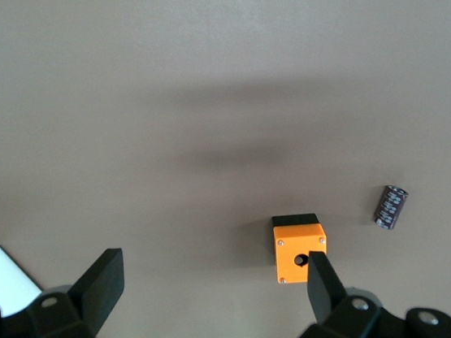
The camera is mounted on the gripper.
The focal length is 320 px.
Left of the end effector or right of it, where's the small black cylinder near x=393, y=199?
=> right
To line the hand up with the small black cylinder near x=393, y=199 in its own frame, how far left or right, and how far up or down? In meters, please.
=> 0.245 m right / 0.058 m down
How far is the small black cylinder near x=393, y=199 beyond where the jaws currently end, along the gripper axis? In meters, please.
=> 0.298 m
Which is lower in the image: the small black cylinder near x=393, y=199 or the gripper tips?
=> the gripper tips
